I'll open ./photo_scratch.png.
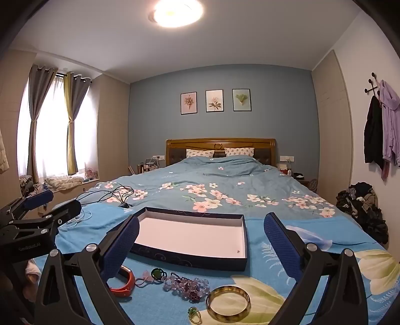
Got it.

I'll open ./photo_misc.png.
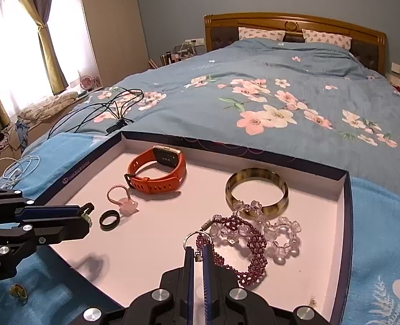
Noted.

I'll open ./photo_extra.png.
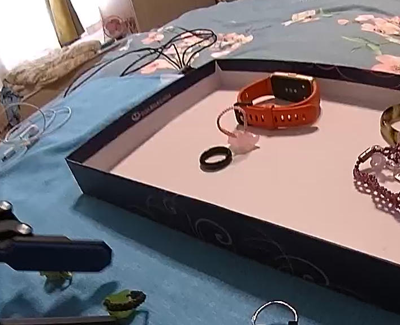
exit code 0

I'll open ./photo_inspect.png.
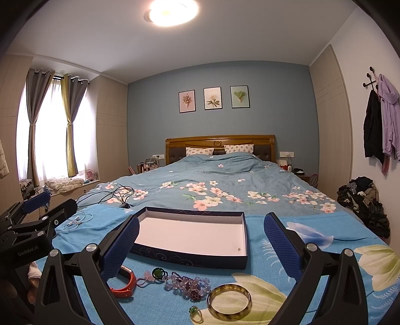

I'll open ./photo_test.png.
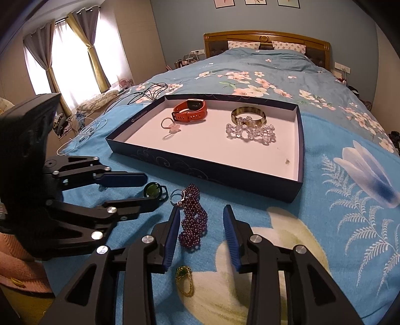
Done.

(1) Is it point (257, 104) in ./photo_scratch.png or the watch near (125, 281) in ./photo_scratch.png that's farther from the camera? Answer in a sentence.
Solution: Comparing the watch near (125, 281) in ./photo_scratch.png and point (257, 104) in ./photo_scratch.png, the more distant object is point (257, 104) in ./photo_scratch.png.
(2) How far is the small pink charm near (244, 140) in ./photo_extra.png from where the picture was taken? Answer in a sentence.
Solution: The estimated depth of the small pink charm near (244, 140) in ./photo_extra.png from the camera is 24cm.
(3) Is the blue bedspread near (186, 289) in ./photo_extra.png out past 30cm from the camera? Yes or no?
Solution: No
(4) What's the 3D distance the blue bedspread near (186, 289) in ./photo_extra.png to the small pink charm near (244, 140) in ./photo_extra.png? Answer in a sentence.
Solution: The segment joining the blue bedspread near (186, 289) in ./photo_extra.png and the small pink charm near (244, 140) in ./photo_extra.png has a length of 12cm.
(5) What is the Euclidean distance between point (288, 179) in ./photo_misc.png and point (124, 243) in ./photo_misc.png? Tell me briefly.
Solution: Straight-line distance, point (288, 179) in ./photo_misc.png to point (124, 243) in ./photo_misc.png: 17cm.
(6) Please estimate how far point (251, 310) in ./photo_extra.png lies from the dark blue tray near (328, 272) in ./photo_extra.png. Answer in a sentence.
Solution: Point (251, 310) in ./photo_extra.png and the dark blue tray near (328, 272) in ./photo_extra.png sit about 4cm from each other.
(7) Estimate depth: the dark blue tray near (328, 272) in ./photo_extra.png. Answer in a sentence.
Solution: The dark blue tray near (328, 272) in ./photo_extra.png sits 13cm from the camera.
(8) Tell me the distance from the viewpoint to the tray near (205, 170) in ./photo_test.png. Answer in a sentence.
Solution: The distance from the camera to the tray near (205, 170) in ./photo_test.png is 16cm.
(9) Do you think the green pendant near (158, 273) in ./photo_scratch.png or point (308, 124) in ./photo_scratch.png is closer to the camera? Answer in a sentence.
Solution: Comparing the green pendant near (158, 273) in ./photo_scratch.png and point (308, 124) in ./photo_scratch.png, the smaller distance from the camera belongs to the green pendant near (158, 273) in ./photo_scratch.png.
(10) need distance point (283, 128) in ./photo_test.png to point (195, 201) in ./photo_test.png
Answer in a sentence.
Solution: The distance separating point (283, 128) in ./photo_test.png and point (195, 201) in ./photo_test.png is roughly 19cm.
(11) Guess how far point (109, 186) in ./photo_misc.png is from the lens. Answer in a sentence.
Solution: Point (109, 186) in ./photo_misc.png has a depth from the camera of 25cm.
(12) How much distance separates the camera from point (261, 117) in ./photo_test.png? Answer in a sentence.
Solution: From the lens, point (261, 117) in ./photo_test.png is about 25cm away.
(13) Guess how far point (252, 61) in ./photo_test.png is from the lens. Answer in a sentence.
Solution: The camera's distance to point (252, 61) in ./photo_test.png comes out to 101cm.
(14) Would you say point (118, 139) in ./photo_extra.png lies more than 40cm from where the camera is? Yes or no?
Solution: No
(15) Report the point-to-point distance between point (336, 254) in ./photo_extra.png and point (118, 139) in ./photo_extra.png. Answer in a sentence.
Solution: The segment joining point (336, 254) in ./photo_extra.png and point (118, 139) in ./photo_extra.png has a length of 21cm.
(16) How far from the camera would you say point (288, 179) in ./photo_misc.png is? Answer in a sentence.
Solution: The camera is separated from point (288, 179) in ./photo_misc.png by 21cm.
